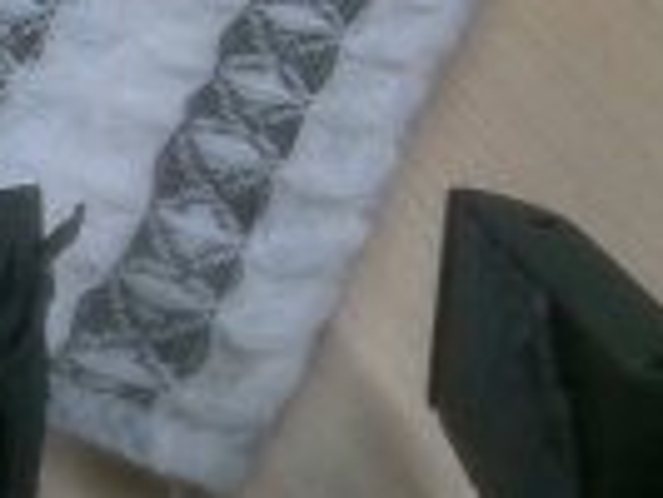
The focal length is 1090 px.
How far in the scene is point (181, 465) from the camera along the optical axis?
0.384 feet

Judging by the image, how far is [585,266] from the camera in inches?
3.39

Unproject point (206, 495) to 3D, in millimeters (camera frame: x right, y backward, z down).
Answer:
(-14, -117, 26)

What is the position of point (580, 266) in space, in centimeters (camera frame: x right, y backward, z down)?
(1.8, -8.6, 0.1)

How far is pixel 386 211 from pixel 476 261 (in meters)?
0.043

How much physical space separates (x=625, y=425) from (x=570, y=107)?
79 millimetres

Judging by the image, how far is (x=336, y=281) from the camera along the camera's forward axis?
130 mm

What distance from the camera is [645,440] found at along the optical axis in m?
0.074

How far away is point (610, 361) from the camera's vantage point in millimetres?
74

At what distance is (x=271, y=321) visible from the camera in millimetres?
125

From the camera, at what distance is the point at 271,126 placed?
13.4 cm

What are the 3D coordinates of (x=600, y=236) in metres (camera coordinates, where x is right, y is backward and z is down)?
(0.032, -0.138, -0.002)

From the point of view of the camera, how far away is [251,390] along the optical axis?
12.2cm

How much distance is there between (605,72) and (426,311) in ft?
0.142

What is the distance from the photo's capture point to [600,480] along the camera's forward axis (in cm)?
7.5
